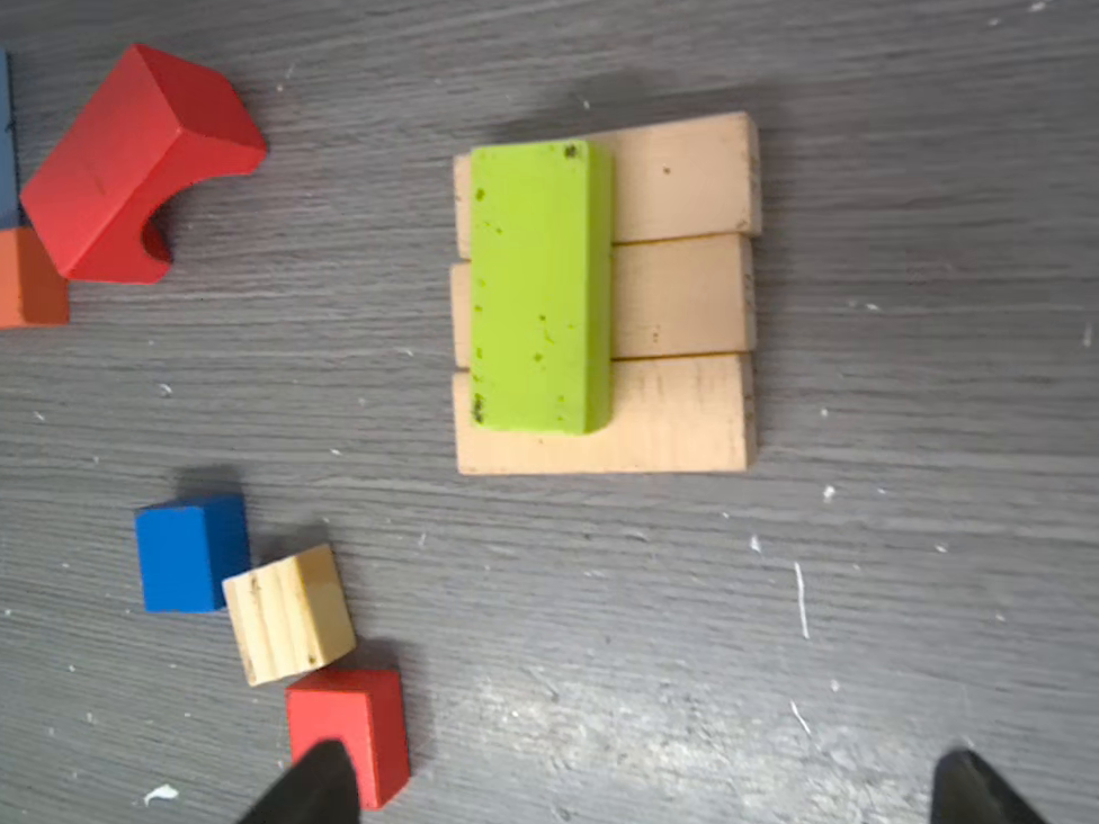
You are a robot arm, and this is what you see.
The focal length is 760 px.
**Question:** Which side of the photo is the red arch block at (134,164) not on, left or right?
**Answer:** Right

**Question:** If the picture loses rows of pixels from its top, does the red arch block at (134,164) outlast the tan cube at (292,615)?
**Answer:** No

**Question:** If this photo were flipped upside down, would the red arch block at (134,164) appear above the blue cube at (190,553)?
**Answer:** No

